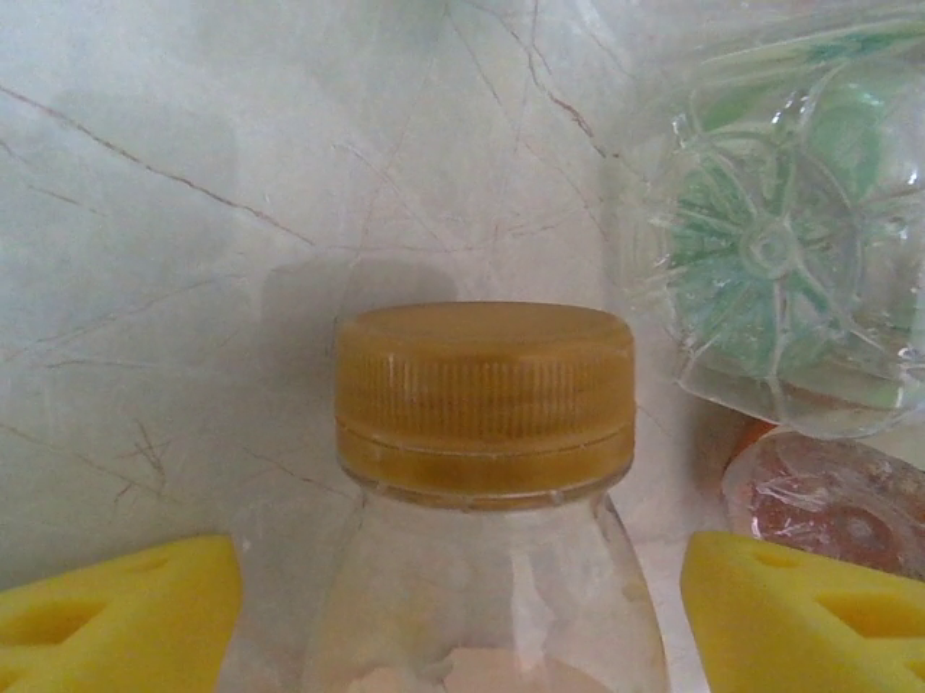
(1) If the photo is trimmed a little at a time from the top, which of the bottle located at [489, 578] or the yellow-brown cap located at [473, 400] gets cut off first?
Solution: the yellow-brown cap
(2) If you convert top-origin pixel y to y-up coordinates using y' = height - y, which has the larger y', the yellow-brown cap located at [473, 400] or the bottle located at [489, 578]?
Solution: the yellow-brown cap
